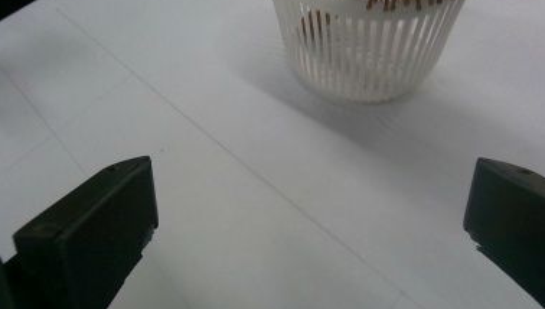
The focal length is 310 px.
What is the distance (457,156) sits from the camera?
0.696ft

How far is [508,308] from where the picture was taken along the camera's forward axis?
0.540 ft

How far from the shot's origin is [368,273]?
18.7 cm

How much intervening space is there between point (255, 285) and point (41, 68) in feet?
1.120

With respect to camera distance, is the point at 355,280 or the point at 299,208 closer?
the point at 355,280

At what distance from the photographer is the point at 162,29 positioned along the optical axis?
349 mm

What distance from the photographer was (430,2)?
16.1 centimetres

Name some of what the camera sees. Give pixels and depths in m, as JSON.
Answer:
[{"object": "basket", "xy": [369, 44], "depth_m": 0.196}]

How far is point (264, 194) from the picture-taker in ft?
0.739

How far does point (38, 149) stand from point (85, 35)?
15.7 centimetres

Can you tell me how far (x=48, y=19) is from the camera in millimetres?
400

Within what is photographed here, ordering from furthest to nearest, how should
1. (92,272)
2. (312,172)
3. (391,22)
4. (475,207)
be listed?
(312,172) > (391,22) > (475,207) > (92,272)

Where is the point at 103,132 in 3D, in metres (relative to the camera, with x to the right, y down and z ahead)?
(-0.153, -0.020, 0.286)

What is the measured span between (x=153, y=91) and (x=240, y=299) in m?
0.206

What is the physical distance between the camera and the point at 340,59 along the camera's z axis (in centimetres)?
21.2

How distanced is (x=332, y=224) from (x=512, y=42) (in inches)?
8.53

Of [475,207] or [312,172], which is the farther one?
[312,172]

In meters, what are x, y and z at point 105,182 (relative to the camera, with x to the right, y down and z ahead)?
(-0.040, 0.007, 0.076)
